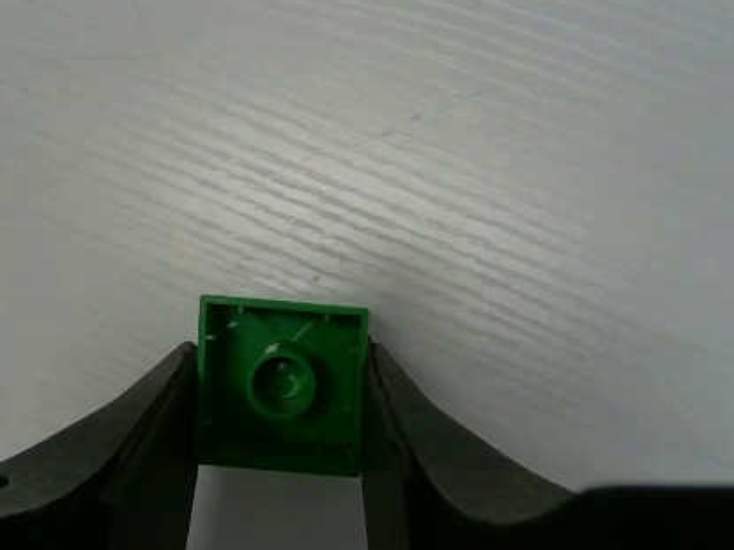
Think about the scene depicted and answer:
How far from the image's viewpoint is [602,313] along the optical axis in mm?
160

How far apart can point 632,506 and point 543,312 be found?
12.8 centimetres

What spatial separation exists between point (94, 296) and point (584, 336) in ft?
0.376

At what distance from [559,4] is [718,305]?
0.252ft

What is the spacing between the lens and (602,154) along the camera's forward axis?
0.161 meters

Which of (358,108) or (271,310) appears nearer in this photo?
(271,310)

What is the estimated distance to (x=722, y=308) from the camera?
16.0 cm

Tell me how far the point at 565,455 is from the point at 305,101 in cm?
10.1

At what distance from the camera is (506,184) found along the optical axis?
0.530 ft

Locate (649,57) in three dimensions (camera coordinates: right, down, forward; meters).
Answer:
(0.064, -0.049, 0.162)

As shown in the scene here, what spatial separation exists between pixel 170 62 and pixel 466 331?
9.5 centimetres

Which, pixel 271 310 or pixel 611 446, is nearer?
pixel 271 310

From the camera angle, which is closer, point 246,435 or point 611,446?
point 246,435

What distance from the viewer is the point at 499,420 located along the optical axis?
0.160 metres

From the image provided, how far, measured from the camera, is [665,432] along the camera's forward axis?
0.521ft

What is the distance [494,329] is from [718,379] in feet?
0.165

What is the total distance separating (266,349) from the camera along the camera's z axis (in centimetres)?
13.5

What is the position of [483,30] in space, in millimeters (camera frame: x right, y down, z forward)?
(27, -56, 163)

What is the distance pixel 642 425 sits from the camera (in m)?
0.159

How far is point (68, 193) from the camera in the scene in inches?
6.42

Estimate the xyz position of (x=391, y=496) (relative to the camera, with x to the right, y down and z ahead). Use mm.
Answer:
(3, 27, 86)
